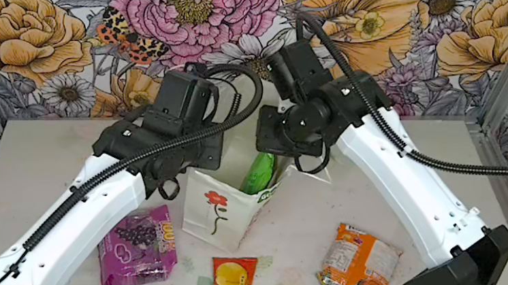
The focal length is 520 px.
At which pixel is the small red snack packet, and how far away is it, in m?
(233, 279), 0.946 m
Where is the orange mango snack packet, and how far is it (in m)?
(357, 261), 0.953 m
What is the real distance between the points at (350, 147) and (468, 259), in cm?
17.1
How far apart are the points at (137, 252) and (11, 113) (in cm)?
55.3
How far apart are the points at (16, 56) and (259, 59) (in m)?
0.527
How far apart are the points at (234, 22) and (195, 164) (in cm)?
44.3
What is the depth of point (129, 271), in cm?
91.5
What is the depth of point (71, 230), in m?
0.499
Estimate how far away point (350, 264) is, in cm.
95.3
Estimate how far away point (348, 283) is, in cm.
93.8
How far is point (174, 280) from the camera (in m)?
0.964
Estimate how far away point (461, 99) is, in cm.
125.1
